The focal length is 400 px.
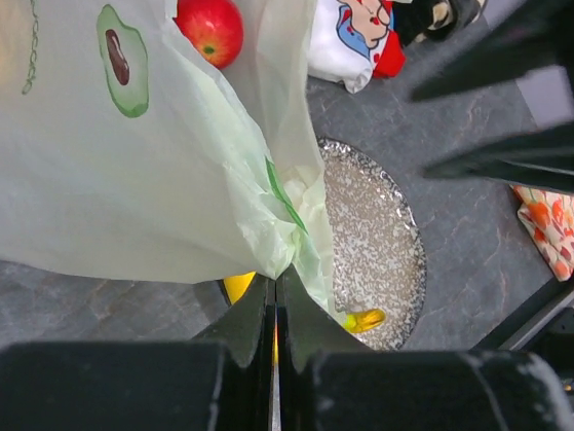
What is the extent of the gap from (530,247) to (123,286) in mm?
620

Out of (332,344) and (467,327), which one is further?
(467,327)

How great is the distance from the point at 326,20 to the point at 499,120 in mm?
395

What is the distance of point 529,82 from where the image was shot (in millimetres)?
771

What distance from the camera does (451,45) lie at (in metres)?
0.70

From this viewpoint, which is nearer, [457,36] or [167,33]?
[167,33]

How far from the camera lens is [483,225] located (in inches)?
24.25

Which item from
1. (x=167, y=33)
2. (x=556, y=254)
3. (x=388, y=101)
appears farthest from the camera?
(x=556, y=254)

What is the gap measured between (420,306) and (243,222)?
415mm

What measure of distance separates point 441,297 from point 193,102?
496 millimetres

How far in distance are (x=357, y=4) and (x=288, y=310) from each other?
0.53 meters

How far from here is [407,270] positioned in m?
0.51

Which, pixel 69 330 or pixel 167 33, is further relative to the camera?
pixel 69 330

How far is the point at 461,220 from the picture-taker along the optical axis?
0.60 meters

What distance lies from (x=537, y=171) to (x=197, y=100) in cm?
16.4

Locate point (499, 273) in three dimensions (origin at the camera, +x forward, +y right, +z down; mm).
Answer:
(607, 321, 87)

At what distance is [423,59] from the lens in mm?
650

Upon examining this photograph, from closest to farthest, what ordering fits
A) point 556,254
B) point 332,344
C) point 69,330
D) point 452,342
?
point 332,344
point 69,330
point 452,342
point 556,254

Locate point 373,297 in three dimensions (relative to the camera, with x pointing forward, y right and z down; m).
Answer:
(0.479, 0.102, 0.098)

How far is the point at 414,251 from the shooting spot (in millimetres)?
515

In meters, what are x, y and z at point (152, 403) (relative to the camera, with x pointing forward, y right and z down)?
(0.031, -0.010, 0.014)

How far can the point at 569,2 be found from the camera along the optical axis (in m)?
0.17

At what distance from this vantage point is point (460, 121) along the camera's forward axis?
65.5 cm
